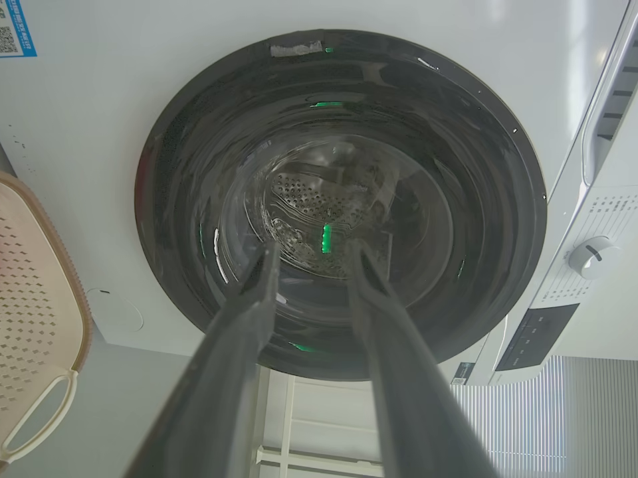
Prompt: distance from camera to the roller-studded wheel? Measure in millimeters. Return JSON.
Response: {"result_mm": null}

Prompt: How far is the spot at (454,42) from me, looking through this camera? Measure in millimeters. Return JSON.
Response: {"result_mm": 299}

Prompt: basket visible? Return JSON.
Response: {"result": true}

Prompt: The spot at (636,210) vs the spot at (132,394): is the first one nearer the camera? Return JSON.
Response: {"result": true}

